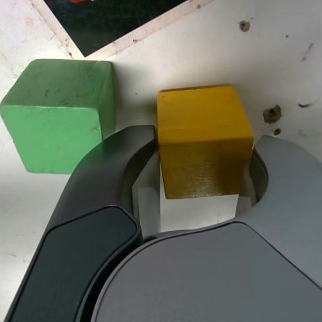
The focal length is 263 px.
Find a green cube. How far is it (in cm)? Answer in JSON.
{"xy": [58, 114], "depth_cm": 10.3}
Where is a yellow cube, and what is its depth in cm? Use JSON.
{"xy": [204, 140], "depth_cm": 10.2}
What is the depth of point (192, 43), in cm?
11.9
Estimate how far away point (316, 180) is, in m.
0.076
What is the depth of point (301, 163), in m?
0.084
